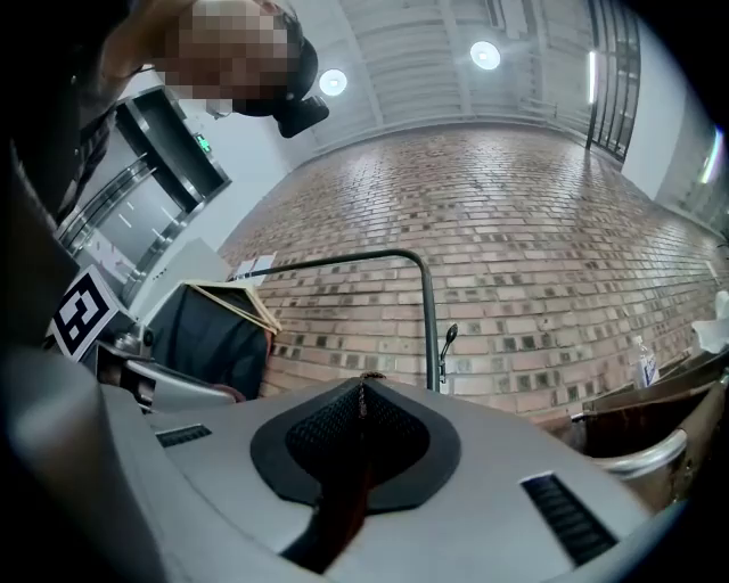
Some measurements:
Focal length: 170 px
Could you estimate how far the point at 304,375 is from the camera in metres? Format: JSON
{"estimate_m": 0.597}
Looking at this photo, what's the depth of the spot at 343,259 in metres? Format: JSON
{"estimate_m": 0.578}
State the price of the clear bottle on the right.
Can't tell from the photo.
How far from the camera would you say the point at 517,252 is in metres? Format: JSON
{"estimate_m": 0.588}
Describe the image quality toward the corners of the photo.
Dark, with fisheye distortion.
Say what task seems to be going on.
Someone seems to be handling a bag or similar item near a metal rail, but the exact task is unclear.
